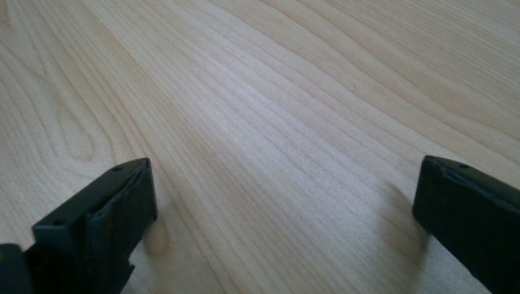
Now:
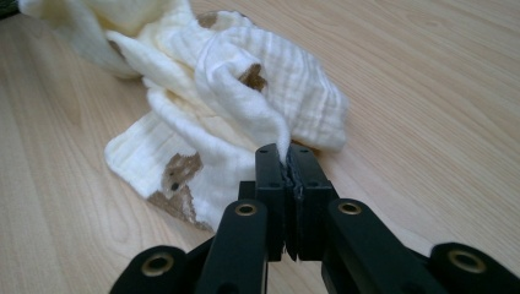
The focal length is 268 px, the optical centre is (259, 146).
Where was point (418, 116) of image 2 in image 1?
[457, 0]
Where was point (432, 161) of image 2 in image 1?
[482, 44]
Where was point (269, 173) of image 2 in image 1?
on the gripper
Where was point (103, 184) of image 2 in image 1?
[51, 91]
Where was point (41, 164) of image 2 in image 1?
out of view
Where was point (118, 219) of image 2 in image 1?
[77, 133]
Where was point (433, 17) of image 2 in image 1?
out of view
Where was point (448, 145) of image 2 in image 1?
[499, 27]
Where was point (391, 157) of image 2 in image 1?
[433, 42]
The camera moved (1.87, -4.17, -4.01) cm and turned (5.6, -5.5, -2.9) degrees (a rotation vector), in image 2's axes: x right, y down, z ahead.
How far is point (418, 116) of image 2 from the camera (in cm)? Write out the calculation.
Same point in image 1: (457, 0)
Lens distortion: small
Corrected for the turn = (457, 0) rotated by (-5.6, 5.5, 2.9) degrees = (496, 33)
Disparity in y = 33 - 116 = -83 px
Pixels from centre = 33 - 146 = -113 px
Depth = (focal length · move down - pixels from centre · move ahead) / disparity = (268 · (-4.17) - (-113) · (-4.01)) / (-83) = (-1117.56 - 453.13) / (-83) = -1570.69 / (-83) = 18.9 cm
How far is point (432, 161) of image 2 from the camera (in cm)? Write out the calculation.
Same point in image 1: (482, 44)
Lens distortion: small
Corrected for the turn = (482, 44) rotated by (-5.6, 5.5, 2.9) degrees = (526, 78)
Disparity in x = 526 - 432 = 94 px
Pixels from centre = 526 - 259 = 267 px
Depth = (focal length · move right - pixels from centre · move ahead) / disparity = (268 · 1.87 - 267 · (-4.01)) / 94 = (501.16 - (-1070.67)) / 94 = 1571.83 / 94 = 16.7 cm
